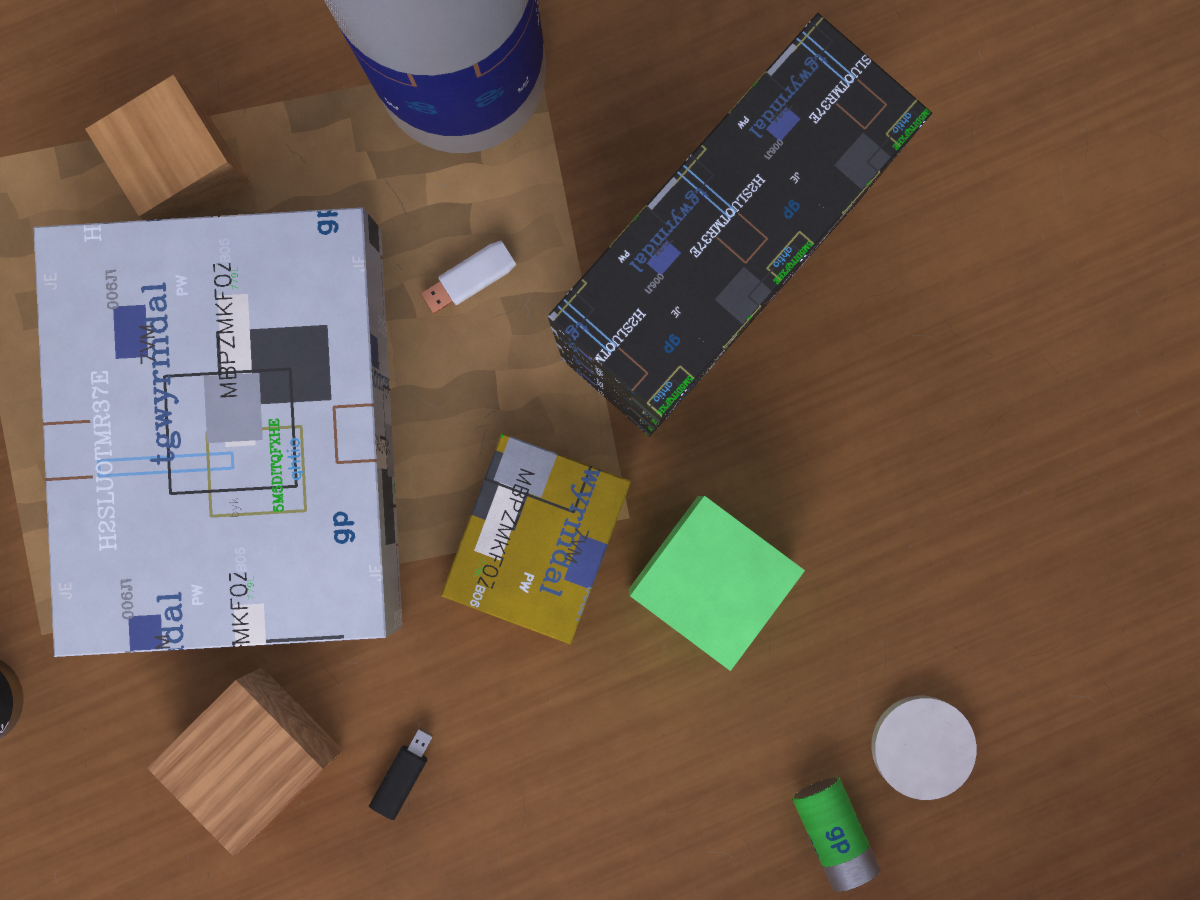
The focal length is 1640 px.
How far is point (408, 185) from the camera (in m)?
0.844
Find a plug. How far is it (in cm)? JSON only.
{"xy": [401, 776], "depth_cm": 82.2}
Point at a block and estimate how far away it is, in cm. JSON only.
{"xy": [167, 153], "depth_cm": 79.5}
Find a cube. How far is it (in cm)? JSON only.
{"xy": [715, 581], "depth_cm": 77.8}
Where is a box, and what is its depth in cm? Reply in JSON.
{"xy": [535, 538], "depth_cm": 81.1}
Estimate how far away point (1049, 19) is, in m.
0.845
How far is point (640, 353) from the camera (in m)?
0.639
